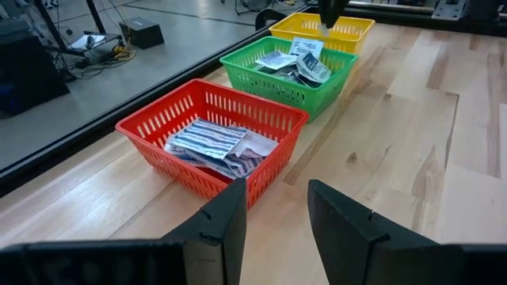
**If you guide a person facing the camera toward the red basket @ x=158, y=130 by clock directions, with 12 straight ahead, is it closer to 9 o'clock or 3 o'clock?**
3 o'clock

**Suppose the picture is rotated 270 degrees clockwise. Is the red basket @ x=158, y=130 then in the bottom or top half?**
bottom

